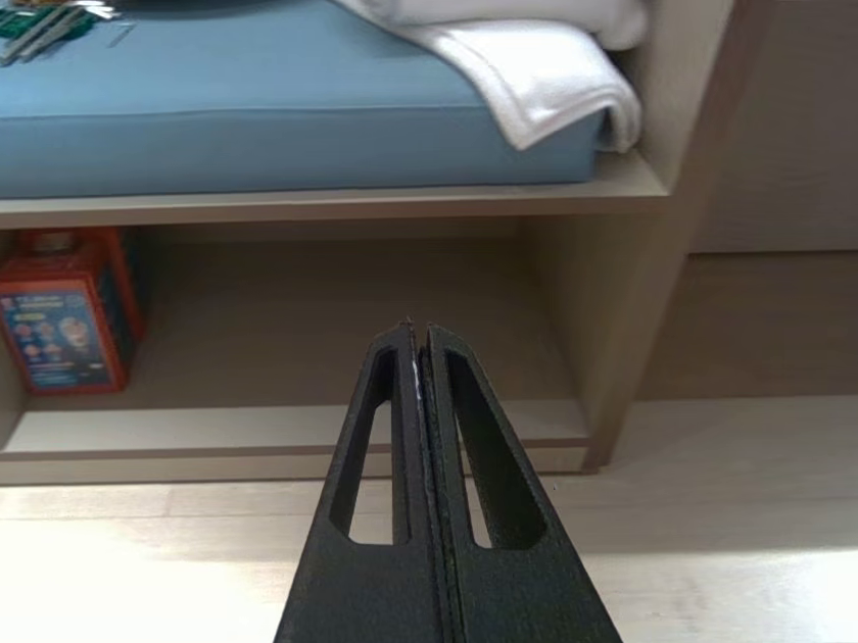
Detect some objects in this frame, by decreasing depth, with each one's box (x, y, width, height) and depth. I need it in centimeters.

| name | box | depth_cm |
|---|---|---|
| red box | [17, 227, 128, 116] | 96.0 |
| white blanket | [336, 0, 305, 152] | 60.2 |

